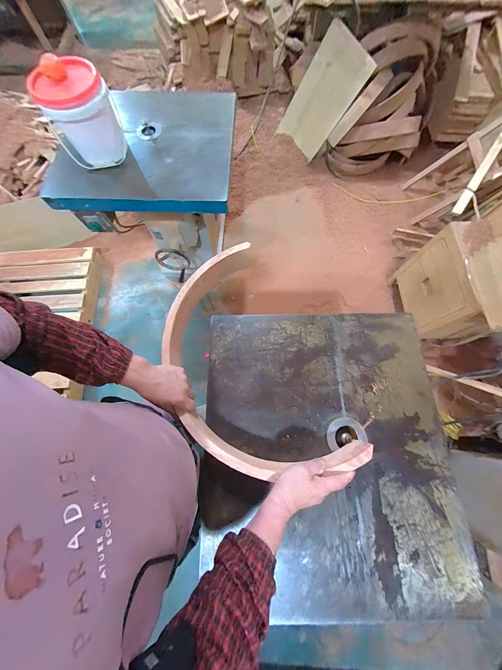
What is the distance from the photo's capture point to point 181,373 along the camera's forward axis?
46.4cm

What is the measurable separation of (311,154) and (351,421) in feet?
6.97

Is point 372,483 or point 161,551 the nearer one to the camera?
point 161,551

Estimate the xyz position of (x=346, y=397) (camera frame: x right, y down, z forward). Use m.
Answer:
(0.238, 0.155, 0.552)

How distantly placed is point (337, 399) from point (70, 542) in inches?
20.54

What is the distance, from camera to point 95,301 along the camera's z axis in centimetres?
145.7

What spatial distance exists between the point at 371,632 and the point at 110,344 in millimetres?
1775

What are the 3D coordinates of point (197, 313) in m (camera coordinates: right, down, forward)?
(-0.362, -0.143, 1.500)

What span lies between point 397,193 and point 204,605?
259.2cm

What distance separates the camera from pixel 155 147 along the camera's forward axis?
0.82 metres

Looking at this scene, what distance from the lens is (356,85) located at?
1.49m

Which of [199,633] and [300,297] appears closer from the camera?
[199,633]

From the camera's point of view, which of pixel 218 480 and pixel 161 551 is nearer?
pixel 161 551

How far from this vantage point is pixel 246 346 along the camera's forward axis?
59.1 cm

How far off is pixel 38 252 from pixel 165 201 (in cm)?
126.0

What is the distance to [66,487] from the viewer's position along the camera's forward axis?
17.4 centimetres

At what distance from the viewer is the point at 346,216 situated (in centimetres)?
178.8

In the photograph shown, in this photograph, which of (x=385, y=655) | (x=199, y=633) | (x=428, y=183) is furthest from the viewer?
(x=428, y=183)

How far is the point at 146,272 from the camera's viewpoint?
1.54 m

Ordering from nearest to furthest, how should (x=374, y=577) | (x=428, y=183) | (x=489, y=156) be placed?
(x=374, y=577), (x=489, y=156), (x=428, y=183)

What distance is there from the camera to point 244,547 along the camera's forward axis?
0.32 m

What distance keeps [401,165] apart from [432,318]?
1640mm

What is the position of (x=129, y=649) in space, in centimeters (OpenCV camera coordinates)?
(-11.0, 28.5, 20.0)
